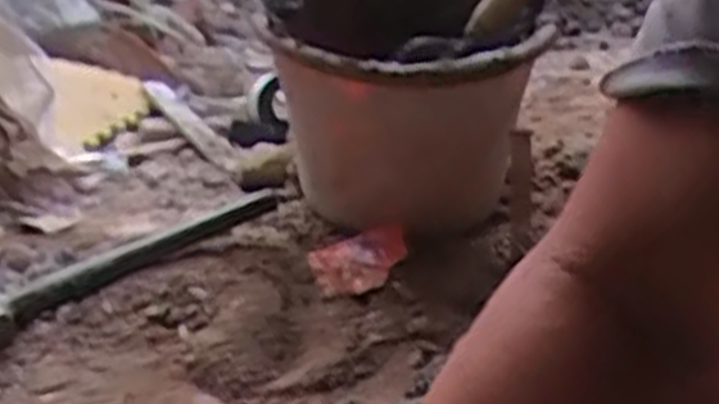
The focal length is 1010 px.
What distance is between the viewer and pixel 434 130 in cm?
81.6

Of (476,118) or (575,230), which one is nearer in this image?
(575,230)

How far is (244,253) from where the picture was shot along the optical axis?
2.791 feet

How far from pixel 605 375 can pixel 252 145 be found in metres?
0.898

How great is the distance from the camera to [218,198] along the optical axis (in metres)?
1.033

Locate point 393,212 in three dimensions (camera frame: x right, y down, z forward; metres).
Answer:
(0.029, 0.009, 0.854)

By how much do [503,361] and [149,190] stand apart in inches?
32.41

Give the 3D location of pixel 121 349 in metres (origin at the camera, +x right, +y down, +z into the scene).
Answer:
(-0.177, 0.110, 0.758)

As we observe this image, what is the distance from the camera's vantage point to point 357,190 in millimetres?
841

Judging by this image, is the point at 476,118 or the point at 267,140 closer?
the point at 476,118

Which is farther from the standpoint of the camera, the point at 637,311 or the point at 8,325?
the point at 8,325

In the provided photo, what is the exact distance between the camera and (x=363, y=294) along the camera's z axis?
82.4cm

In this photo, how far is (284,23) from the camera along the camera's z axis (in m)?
0.804

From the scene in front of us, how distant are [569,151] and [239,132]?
16.20 inches

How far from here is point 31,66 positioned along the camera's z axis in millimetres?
1082

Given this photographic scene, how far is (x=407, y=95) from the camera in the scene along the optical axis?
2.566 ft

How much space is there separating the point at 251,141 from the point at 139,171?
0.450 feet

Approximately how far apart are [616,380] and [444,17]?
71.7 centimetres

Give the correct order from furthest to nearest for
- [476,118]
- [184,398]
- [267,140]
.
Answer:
[267,140], [476,118], [184,398]

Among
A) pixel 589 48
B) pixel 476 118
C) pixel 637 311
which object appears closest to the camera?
pixel 637 311

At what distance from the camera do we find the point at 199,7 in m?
1.856

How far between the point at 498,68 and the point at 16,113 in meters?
0.557

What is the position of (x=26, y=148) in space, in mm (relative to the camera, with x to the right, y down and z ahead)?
(-346, -56, 1051)
